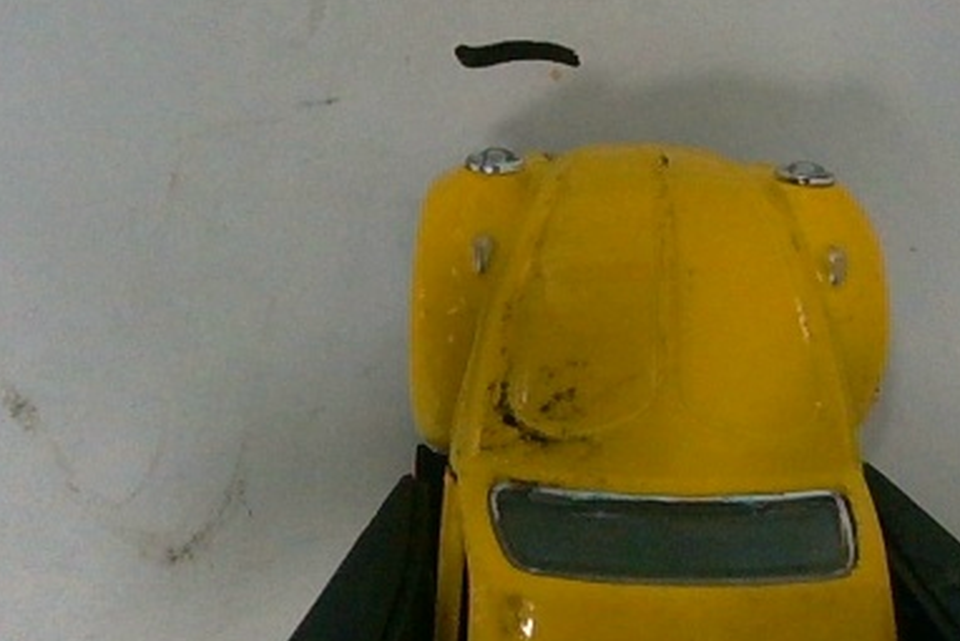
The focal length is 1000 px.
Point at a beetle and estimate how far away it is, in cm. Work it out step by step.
Pixel: (649, 323)
Edge pixels: (443, 504), (870, 504)
Apparent size = 870 - 443 = 427 px
True size ≈ 3.7 cm
Distance = focal length * true size / apparent size = 1000 * 3.7 / 427 = 8.7 cm
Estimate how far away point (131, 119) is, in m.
0.113
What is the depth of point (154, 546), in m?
0.107
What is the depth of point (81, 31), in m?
0.114
